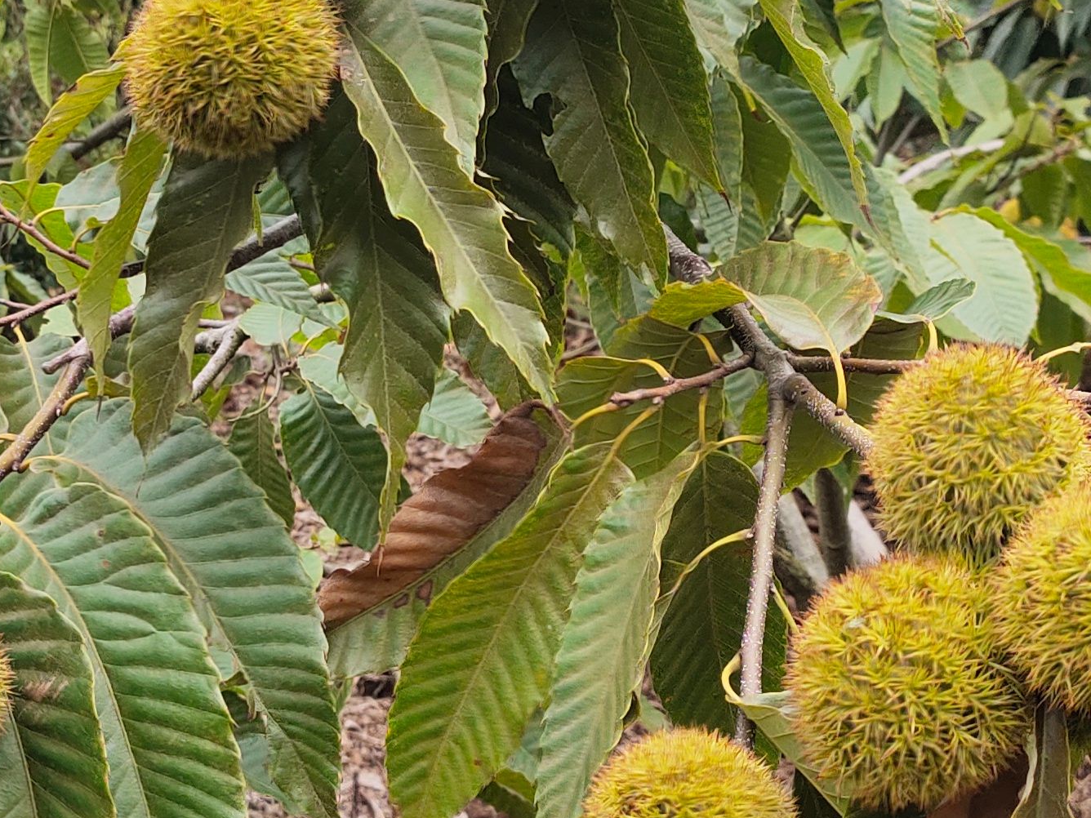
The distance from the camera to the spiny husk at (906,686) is 51.0 cm.
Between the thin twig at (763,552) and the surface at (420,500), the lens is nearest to the thin twig at (763,552).
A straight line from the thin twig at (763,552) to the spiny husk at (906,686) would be 5.8 cm long.
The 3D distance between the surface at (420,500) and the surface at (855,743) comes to 25.6 cm.
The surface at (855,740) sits 51.4 cm from the camera.
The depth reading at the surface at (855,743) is 51.4 cm.
